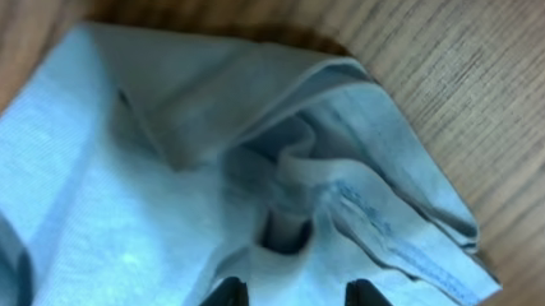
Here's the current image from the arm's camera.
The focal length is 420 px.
Input: How much farther away does the spot at (500, 235) sit than the spot at (507, 80)?
A. 3.5 cm B. 2.3 cm C. 8.0 cm D. 5.3 cm
Output: A
Input: Can you tell how far the spot at (507, 283) is from the camera?
A. 16.2 cm B. 4.8 cm C. 2.6 cm D. 8.8 cm
Output: A
Input: What's the depth of the spot at (495, 83) in this frame?
A. 11.2 cm B. 20.3 cm
Output: A
